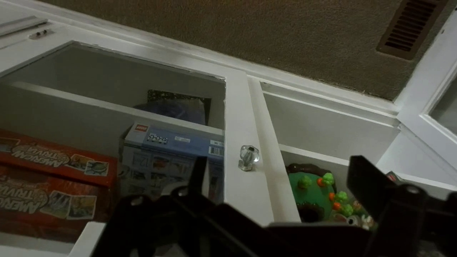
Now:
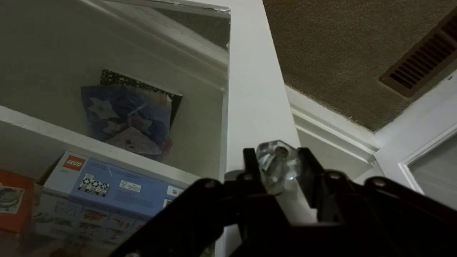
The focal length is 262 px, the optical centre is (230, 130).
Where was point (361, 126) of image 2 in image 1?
[377, 97]
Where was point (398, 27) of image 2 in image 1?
[375, 0]
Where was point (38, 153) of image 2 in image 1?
[115, 130]
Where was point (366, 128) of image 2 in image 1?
[383, 99]
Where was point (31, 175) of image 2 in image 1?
[111, 154]
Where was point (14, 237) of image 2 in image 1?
[106, 192]
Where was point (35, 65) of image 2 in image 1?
[102, 94]
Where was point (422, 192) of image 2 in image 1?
[449, 131]
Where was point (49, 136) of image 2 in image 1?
[122, 113]
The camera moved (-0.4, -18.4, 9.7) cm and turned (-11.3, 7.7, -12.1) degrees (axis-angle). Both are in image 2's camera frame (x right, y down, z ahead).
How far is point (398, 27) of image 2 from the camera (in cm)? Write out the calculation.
Same point in image 1: (375, 0)
Lens distortion: small
Corrected for the turn = (375, 0) rotated by (11.3, -7.7, 12.1) degrees = (375, -26)
Shift in y = -26 - 27 = -53 px
Pixels from centre = -26 - 130 = -156 px
Depth = (focal length * move down - pixels from centre * move ahead) / shift = (262 * (-18.4) - (-156) * 9.7) / (-53) = (-4820.8 - (-1513.2)) / (-53) = -3307.6 / (-53) = 62.4 cm
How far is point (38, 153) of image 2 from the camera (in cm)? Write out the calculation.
Same point in image 1: (115, 130)
Lens distortion: small
Corrected for the turn = (115, 130) rotated by (11.3, -7.7, 12.1) degrees = (75, 45)
Shift in y = 45 - 153 = -108 px
Pixels from centre = 45 - 130 = -85 px
Depth = (focal length * move down - pixels from centre * move ahead) / shift = (262 * (-18.4) - (-85) * 9.7) / (-108) = (-4820.8 - (-824.5)) / (-108) = -3996.3 / (-108) = 37.0 cm
